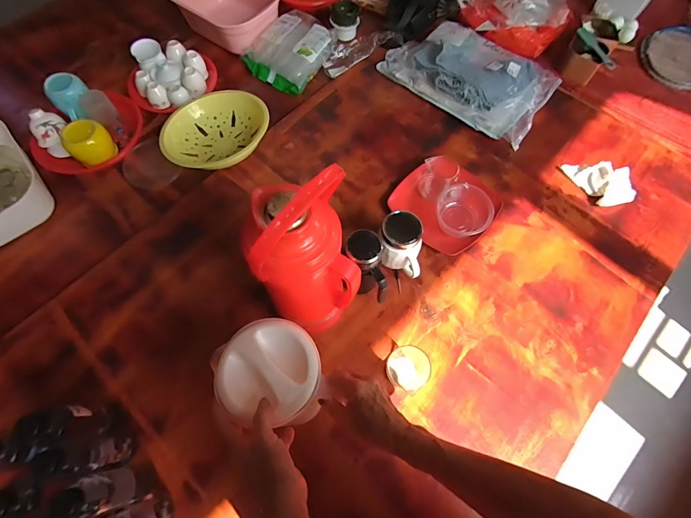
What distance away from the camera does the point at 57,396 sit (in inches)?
24.69

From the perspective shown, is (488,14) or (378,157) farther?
(488,14)

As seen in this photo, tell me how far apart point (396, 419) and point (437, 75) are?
2.670 ft

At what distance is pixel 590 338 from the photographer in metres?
0.677

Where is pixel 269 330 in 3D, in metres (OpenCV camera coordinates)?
(-0.097, 0.091, 0.451)

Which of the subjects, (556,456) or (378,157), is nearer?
(556,456)

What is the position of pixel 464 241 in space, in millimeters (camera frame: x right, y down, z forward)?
(253, -37, 750)

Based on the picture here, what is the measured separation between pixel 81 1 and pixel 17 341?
1.044m

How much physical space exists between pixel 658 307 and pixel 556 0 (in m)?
1.054

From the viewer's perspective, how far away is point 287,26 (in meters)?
0.951

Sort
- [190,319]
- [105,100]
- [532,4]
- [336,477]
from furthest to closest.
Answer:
[532,4], [105,100], [190,319], [336,477]

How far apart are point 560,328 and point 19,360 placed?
3.371 ft

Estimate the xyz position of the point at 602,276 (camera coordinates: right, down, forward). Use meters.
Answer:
(0.527, 0.037, 0.726)

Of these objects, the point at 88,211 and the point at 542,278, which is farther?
the point at 88,211

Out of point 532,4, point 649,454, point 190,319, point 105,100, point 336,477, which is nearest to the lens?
point 336,477

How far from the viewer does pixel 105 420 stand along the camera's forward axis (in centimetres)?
60.0

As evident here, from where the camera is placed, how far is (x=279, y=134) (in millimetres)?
869

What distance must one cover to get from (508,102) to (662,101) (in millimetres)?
457

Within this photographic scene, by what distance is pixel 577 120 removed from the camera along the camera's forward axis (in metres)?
0.899

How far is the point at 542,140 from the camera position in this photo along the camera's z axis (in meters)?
0.891

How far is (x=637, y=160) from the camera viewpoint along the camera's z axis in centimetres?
83.4

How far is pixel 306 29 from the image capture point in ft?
3.080

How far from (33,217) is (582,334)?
1.168 m
